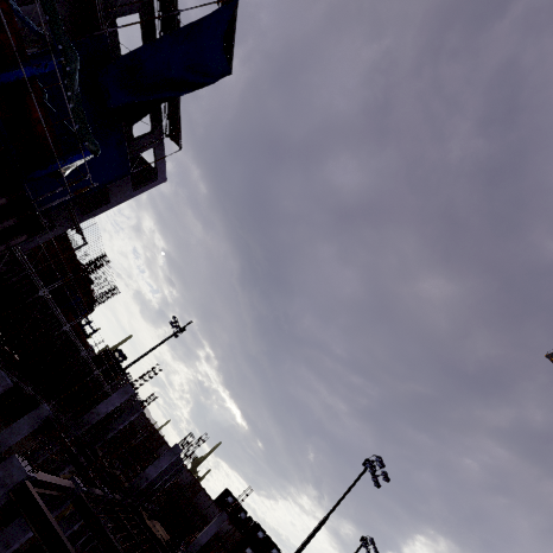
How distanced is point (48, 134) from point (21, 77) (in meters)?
0.88

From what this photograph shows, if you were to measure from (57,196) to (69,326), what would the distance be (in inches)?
289

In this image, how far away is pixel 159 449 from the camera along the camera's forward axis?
164ft

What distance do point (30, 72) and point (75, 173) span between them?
16441 millimetres

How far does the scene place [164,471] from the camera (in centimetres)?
2555

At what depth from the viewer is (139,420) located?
169 feet

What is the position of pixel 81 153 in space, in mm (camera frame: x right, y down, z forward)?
(-4068, -2492, 7966)

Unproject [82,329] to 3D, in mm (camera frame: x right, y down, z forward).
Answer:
(-15668, 4406, 29609)

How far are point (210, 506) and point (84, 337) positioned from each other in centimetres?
3244

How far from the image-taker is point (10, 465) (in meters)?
7.96

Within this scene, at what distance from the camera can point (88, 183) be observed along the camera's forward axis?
72.3 feet

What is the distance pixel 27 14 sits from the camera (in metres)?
16.5

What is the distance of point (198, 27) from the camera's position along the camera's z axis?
20607 millimetres

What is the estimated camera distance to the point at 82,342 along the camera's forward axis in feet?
94.5

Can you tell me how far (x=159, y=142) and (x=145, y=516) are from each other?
84.3ft

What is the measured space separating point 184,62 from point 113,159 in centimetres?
657

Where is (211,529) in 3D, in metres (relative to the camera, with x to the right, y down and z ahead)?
(-4.42, 17.34, 24.16)

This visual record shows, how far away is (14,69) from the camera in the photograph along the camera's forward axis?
6.14 meters
